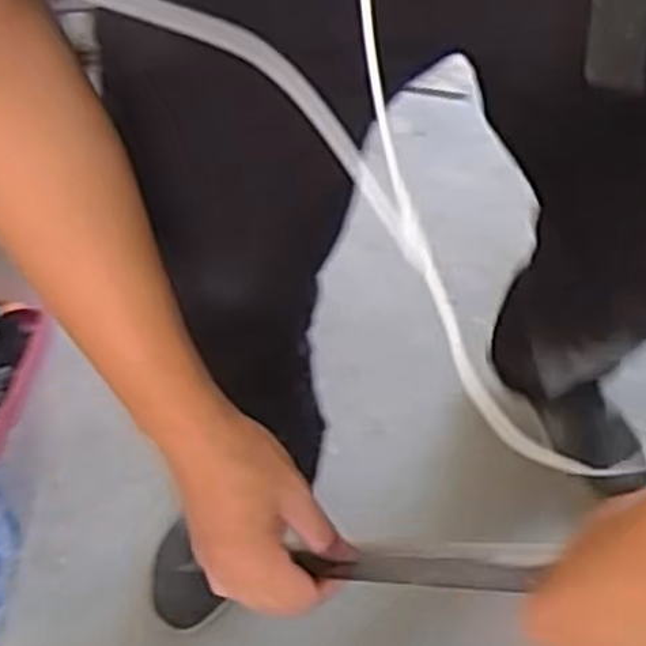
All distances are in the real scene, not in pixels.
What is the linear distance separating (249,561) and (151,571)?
21.23 inches

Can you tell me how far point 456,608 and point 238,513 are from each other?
536mm

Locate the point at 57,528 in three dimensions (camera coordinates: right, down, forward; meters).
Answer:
(-0.307, 0.238, 1.027)

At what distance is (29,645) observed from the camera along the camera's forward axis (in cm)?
94.9

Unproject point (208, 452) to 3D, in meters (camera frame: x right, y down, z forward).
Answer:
(-0.064, 0.073, 0.506)

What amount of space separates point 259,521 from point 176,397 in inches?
3.28

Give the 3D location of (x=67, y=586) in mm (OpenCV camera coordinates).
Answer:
(-288, 298, 994)

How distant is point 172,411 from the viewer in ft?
1.643

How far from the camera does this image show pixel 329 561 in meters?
0.531

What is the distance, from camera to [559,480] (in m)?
1.085

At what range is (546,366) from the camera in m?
0.892

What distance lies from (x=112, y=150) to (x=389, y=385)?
754 mm

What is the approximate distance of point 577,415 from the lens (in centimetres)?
109.6

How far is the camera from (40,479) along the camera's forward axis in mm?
1053

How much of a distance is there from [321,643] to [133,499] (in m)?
0.270

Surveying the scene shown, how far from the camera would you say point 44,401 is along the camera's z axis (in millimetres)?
1097

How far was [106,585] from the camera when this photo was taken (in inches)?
39.14
